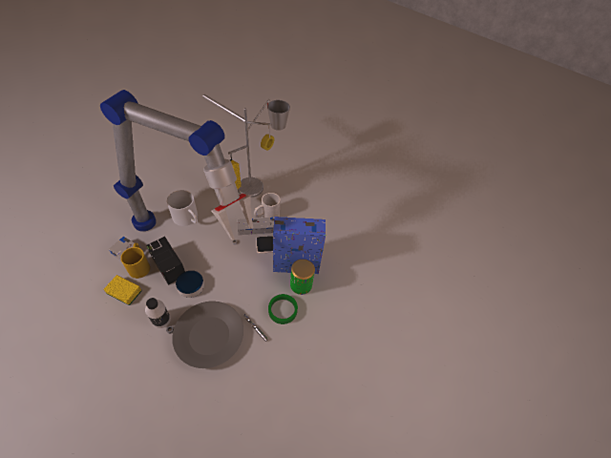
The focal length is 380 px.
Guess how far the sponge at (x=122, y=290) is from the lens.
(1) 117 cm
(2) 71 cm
(1) 117 cm
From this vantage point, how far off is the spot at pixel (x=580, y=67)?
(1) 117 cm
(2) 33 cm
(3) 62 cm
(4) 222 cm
(4) 222 cm
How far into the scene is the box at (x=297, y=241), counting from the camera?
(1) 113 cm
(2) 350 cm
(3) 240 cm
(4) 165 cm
(1) 113 cm
